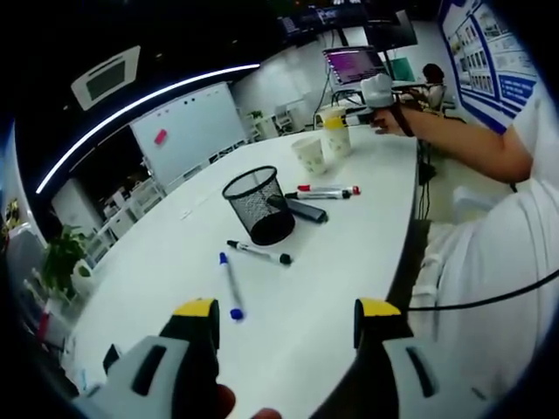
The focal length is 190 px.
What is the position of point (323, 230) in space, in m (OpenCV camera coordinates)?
(0.055, 0.027, 0.270)

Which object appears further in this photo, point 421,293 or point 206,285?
point 206,285

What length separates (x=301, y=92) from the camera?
4.324 m

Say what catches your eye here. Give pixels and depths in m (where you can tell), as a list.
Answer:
- cups [310, 156]: 0.393 m
- blue marker [230, 286]: 0.226 m
- black mesh pen holder [258, 206]
- white table [332, 262]: 0.218 m
- black marker [259, 253]: 0.264 m
- dark laser pointer [301, 210]: 0.311 m

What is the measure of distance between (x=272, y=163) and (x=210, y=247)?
1.268ft

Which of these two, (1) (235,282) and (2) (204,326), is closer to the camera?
(2) (204,326)

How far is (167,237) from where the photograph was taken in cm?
46.5

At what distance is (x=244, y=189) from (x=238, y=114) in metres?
1.478

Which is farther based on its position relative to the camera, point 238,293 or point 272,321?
point 238,293

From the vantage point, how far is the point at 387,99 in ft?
0.960

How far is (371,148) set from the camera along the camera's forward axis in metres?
0.452

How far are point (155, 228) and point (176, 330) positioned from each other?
27.69 inches

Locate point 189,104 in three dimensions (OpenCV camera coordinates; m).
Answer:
(-0.772, -0.858, 1.122)

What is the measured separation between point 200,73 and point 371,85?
4.946 metres

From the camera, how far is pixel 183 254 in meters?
0.357

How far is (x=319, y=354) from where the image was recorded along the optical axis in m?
0.132

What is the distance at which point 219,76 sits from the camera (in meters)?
4.318

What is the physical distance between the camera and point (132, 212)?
2434 millimetres
